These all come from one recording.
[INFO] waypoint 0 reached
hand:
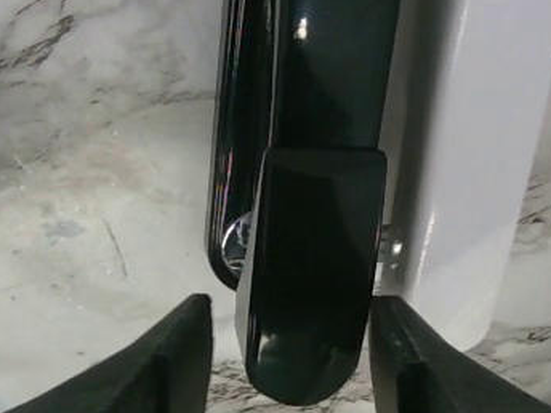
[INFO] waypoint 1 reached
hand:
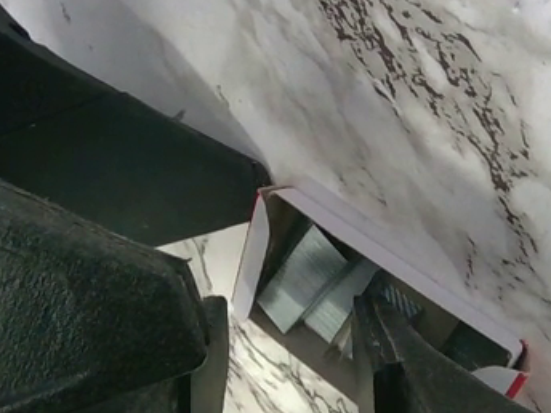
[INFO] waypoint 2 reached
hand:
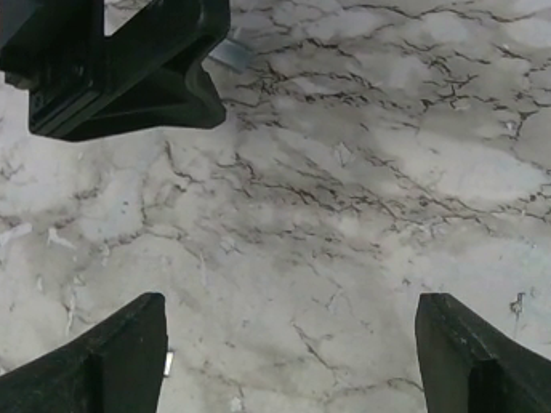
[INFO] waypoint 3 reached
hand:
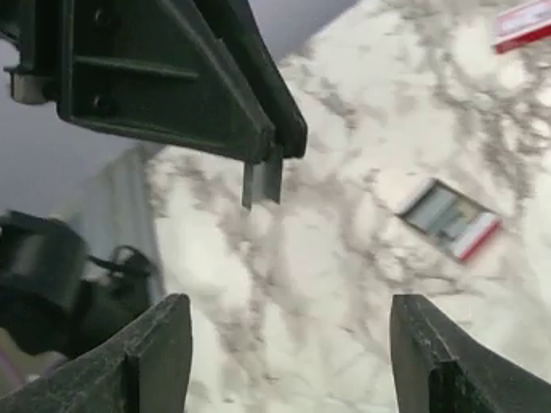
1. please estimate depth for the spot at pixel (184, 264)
0.588 metres
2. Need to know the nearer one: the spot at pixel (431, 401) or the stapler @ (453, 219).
the spot at pixel (431, 401)
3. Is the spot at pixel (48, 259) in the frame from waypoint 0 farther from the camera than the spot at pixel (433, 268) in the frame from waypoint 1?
yes
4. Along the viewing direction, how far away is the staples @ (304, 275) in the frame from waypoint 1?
0.160 metres
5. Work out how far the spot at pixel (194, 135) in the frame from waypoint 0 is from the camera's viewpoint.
0.176 metres
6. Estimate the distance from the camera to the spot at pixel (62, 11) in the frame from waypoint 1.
0.202 metres
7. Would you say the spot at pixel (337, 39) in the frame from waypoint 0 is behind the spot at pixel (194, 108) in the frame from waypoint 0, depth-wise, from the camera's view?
no
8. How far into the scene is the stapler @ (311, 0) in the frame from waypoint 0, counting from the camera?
0.112 metres
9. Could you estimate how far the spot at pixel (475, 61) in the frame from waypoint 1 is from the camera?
0.117 metres
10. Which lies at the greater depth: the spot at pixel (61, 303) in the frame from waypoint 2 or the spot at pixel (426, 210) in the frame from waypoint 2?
the spot at pixel (61, 303) in the frame from waypoint 2
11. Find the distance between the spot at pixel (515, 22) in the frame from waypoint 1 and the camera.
0.110 metres
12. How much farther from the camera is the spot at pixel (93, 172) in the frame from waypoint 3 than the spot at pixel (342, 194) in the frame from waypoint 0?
0.673 metres
